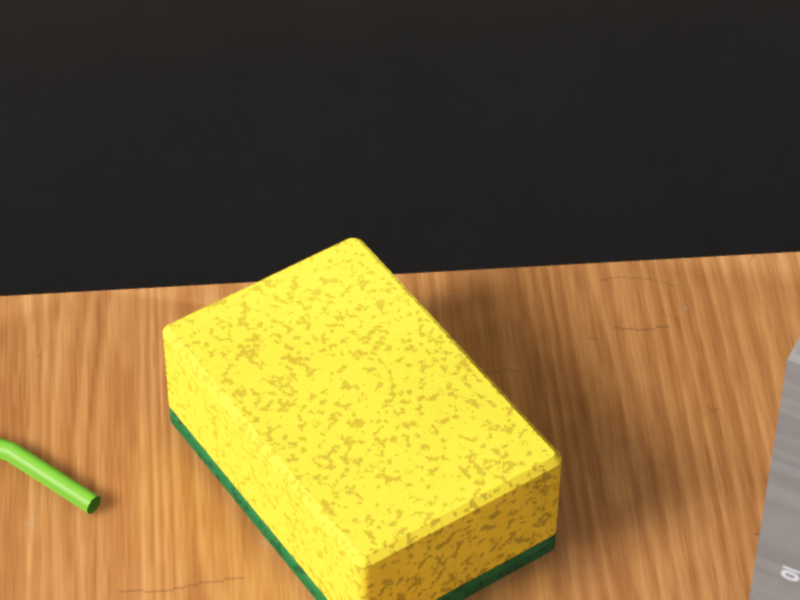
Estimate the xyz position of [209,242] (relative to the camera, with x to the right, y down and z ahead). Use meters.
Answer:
(-0.065, -0.020, 0.977)

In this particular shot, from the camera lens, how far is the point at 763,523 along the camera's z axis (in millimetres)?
486

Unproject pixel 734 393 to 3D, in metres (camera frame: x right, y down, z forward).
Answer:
(0.098, 0.027, 0.836)

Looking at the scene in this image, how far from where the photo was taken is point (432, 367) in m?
0.788

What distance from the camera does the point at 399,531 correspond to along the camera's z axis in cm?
74.9

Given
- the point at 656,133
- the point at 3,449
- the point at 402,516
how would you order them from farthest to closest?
the point at 656,133 → the point at 3,449 → the point at 402,516

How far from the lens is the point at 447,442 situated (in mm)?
770

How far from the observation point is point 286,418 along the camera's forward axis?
775 mm

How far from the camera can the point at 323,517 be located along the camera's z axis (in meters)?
0.753

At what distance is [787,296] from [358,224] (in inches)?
6.91

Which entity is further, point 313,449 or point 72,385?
point 72,385

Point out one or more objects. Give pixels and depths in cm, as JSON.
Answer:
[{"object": "sponge", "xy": [361, 434], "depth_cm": 77.2}]

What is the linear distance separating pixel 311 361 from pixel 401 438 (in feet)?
0.122

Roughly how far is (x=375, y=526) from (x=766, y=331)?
6.43 inches

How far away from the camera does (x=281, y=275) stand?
812 mm

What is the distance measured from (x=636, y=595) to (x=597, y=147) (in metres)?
0.218

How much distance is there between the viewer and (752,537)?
2.624 ft

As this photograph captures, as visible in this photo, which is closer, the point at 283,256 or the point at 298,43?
the point at 298,43
